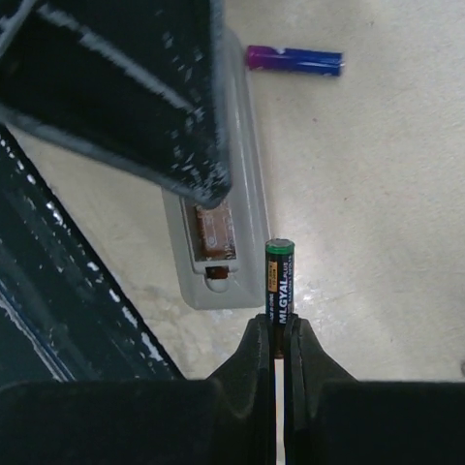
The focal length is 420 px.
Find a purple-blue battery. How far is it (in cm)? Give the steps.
Location: (298, 60)
Endpoints: (246, 56), (342, 64)
Apparent span = sqrt((342 - 246)^2 + (64 - 56)^2) = 96 px
Real span: about 4.4 cm
Depth = focal length * real span / apparent span = 420 * 4.4 / 96 = 19.3 cm
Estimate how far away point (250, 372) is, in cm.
8.6
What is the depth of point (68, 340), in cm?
25.0
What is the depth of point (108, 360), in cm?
24.9
